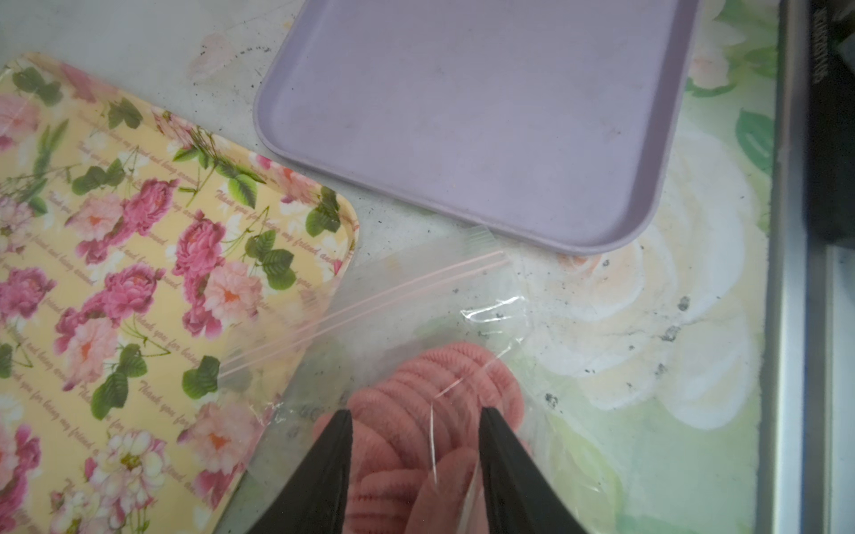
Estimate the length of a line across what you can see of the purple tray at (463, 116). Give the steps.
Real span ≈ 22.4 cm
Edges: (255, 127), (674, 127)
Span in the image = 674 - 255 = 419 px
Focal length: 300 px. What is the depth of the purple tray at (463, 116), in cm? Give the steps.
Distance = focal length · real span / span in the image = 300 · 22.4 / 419 = 16.0 cm
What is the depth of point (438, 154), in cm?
16.8
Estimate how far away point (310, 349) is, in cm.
15.4
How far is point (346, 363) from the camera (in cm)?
15.0
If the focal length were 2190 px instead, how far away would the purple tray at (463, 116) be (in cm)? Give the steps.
Distance = focal length · real span / span in the image = 2190 · 22.4 / 419 = 117.1 cm
